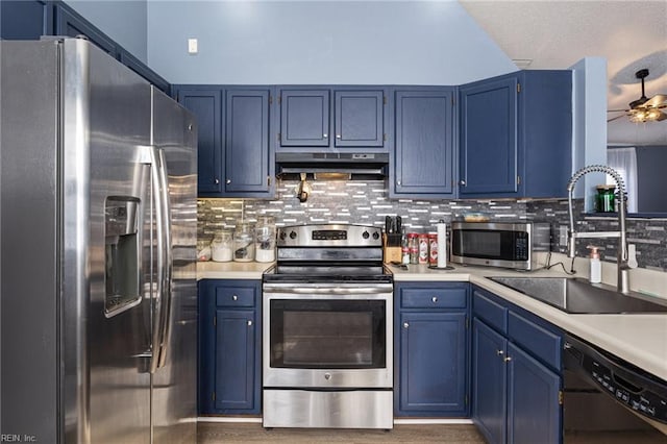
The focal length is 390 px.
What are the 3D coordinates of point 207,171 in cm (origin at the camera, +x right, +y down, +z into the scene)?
(-86, -35, 267)

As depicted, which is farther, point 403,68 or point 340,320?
point 403,68

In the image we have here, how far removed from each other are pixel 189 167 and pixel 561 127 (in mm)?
2144

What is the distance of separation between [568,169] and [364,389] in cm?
179

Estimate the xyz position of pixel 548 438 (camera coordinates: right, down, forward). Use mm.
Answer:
(802, 806, 1450)

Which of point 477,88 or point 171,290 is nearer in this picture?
point 171,290

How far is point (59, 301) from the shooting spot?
3.54ft

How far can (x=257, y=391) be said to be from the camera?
232 centimetres

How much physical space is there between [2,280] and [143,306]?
1.35 ft

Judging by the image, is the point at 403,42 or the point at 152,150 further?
the point at 403,42

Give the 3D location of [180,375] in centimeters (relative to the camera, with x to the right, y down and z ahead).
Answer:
(-68, 69, 174)

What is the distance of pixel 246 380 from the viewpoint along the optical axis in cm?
233

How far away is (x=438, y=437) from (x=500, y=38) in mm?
2794

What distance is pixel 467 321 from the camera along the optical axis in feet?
7.57

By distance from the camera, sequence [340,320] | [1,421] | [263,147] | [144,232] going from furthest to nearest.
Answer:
[263,147] → [340,320] → [144,232] → [1,421]

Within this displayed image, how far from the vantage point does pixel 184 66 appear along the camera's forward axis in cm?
298

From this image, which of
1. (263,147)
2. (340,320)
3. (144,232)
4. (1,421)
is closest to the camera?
(1,421)

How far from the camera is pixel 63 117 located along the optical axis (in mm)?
1074

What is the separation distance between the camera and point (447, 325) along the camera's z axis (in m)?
2.31

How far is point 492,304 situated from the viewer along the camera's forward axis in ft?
6.50

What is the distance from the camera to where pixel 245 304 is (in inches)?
91.9

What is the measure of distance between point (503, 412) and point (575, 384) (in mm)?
652

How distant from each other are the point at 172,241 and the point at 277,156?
4.13 feet
